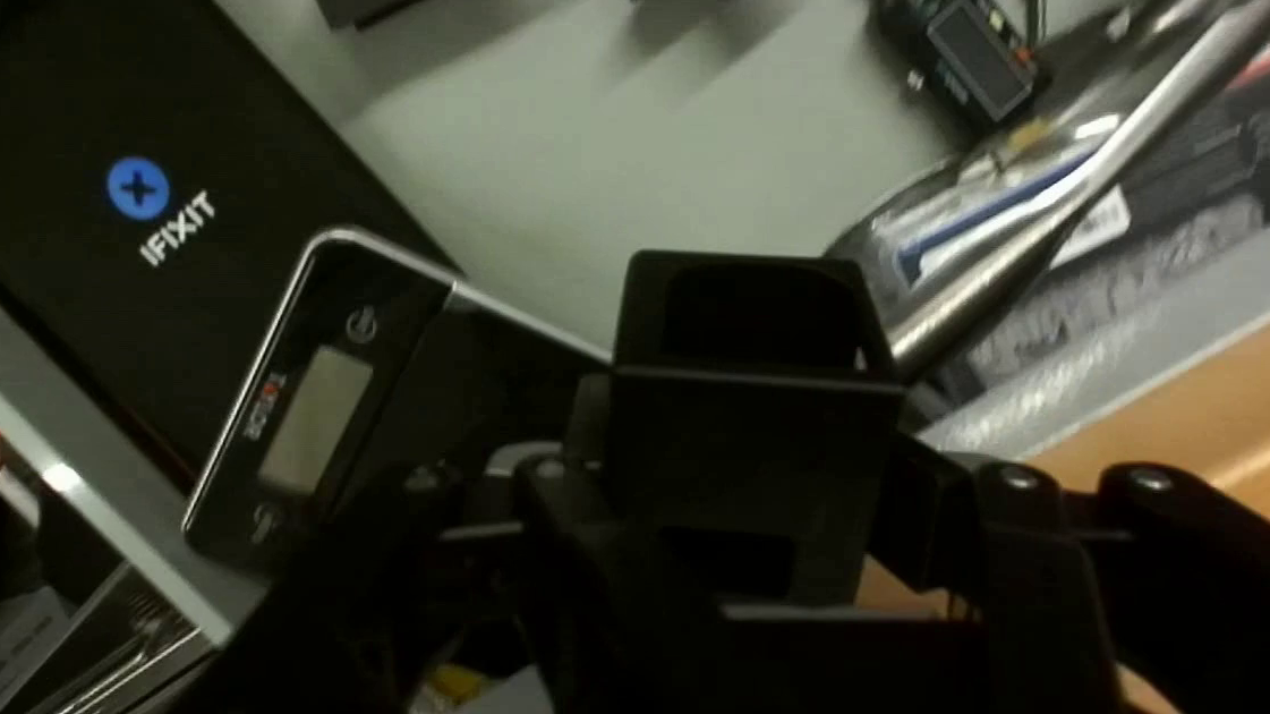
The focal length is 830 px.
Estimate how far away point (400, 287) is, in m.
0.30
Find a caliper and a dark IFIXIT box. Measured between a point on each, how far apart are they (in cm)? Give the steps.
Caliper: pixel (973, 58), depth ~ 28.2 cm
Dark IFIXIT box: pixel (159, 194), depth ~ 29.6 cm
Gap in the image plane ~ 28.6 cm
Depth gap = 29.6 - 28.2 = 1.4 cm
Total distance = sqrt(gap in the image plane**2 + depth gap**2) = sqrt(28.6**2 + 1.4**2) = 28.6 cm
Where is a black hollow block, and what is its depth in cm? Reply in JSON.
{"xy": [752, 442], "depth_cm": 13.1}
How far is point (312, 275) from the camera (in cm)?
29.3
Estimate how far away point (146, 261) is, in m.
0.30
